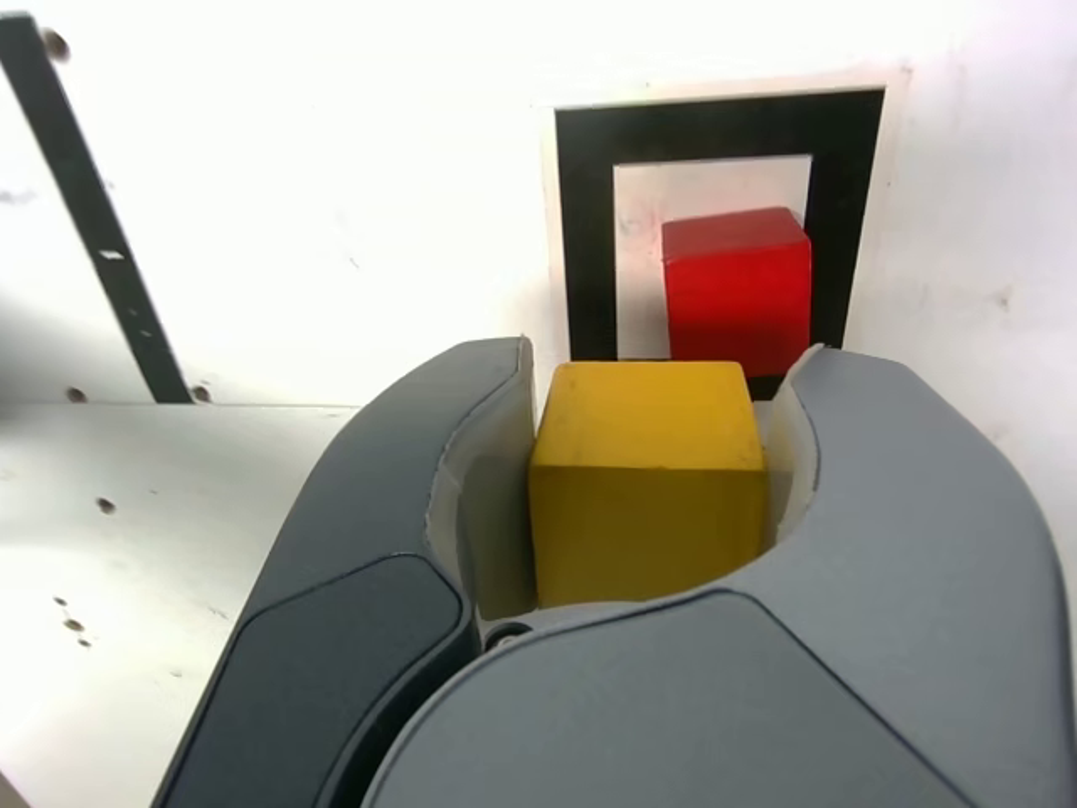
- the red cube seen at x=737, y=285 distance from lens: 0.19 meters
